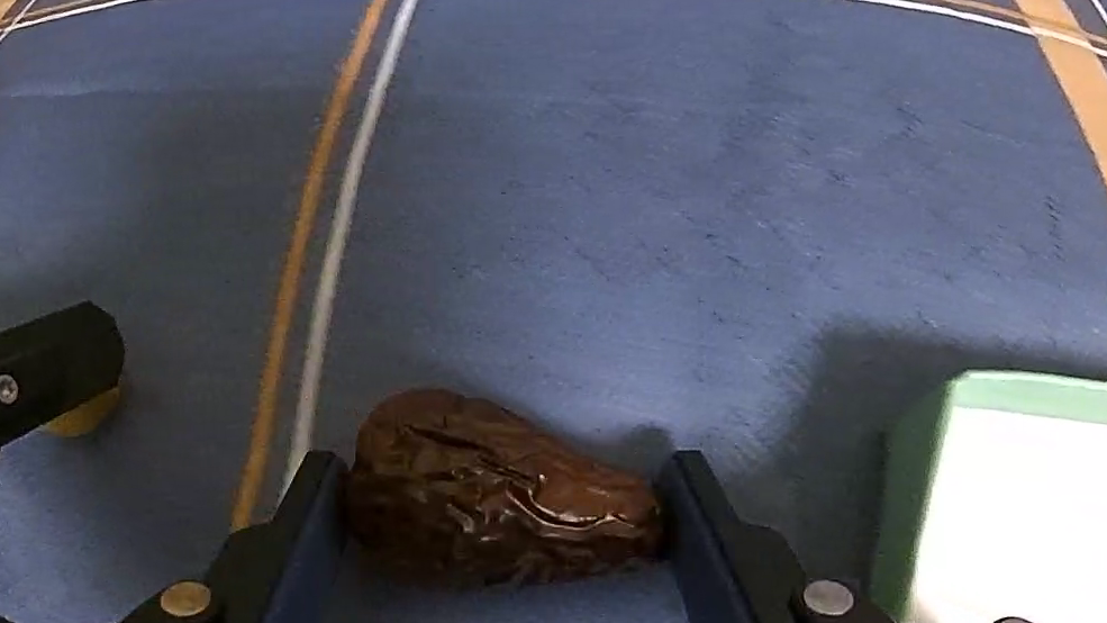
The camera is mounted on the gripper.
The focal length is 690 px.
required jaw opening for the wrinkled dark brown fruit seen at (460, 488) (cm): 2.8
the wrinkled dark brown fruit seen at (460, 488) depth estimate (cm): 10.2
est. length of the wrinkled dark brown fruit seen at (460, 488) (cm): 5.0
